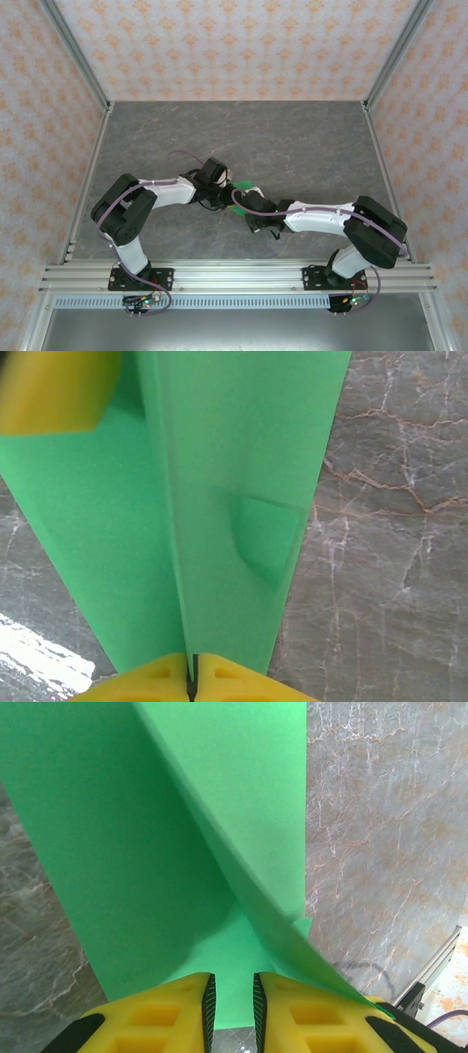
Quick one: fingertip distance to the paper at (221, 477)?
2.1 in.
